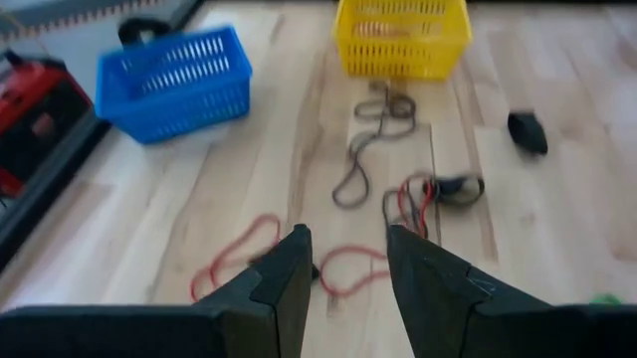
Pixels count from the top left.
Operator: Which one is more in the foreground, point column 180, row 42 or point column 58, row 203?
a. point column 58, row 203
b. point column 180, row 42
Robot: a
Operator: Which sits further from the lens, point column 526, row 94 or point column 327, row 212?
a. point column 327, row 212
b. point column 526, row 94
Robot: b
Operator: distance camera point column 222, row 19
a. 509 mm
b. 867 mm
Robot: a
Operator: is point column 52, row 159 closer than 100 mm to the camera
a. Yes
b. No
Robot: b
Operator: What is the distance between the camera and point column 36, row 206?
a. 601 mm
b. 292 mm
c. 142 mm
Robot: b
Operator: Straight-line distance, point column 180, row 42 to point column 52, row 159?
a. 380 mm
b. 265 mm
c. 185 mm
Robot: c
